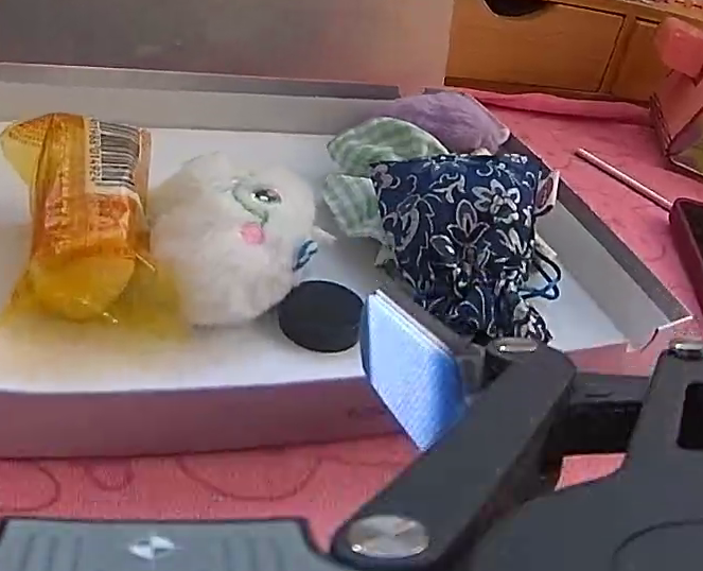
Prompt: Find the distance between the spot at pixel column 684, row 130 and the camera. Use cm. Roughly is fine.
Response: Roughly 56 centimeters.

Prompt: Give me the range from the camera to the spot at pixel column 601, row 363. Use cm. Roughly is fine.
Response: It's about 31 centimeters away.

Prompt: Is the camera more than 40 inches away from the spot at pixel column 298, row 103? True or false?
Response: False

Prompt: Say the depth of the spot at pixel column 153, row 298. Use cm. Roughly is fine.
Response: The spot at pixel column 153, row 298 sits about 29 centimeters away.

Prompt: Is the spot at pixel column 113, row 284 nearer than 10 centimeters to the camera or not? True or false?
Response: False

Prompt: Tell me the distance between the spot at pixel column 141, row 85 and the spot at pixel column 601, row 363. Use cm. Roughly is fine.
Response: 27 centimeters or so.

